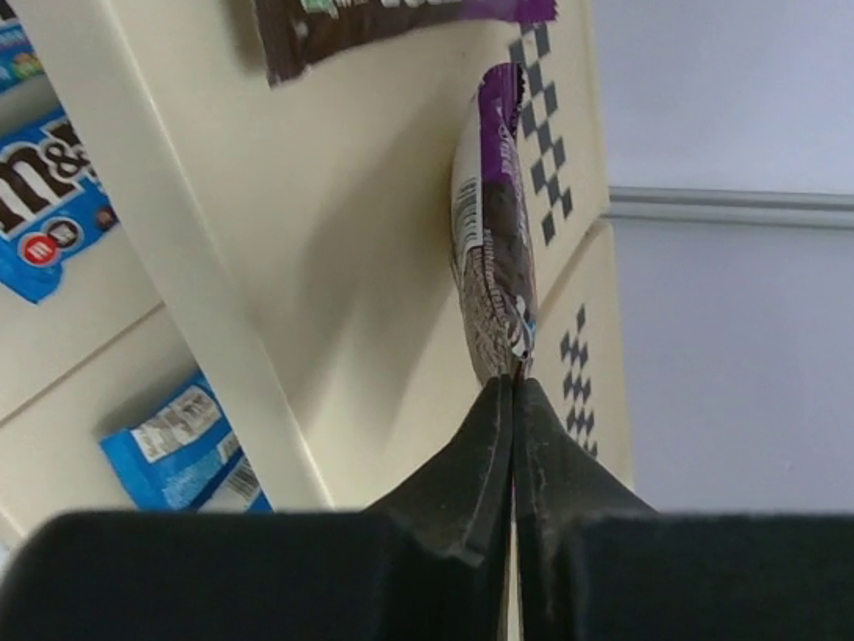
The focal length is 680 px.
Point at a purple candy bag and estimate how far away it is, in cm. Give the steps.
Position in the image: (489, 217)
Opposite edges: (452, 225), (527, 221)
Span in the image = sqrt((527 - 452)**2 + (225 - 221)**2) = 75 px
Actual span ~ 1.9 cm
Distance = focal length * actual span / span in the image = 680 * 1.9 / 75 = 17.2 cm
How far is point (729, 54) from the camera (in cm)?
54.5
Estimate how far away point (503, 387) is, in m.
0.130
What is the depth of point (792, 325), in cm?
65.1
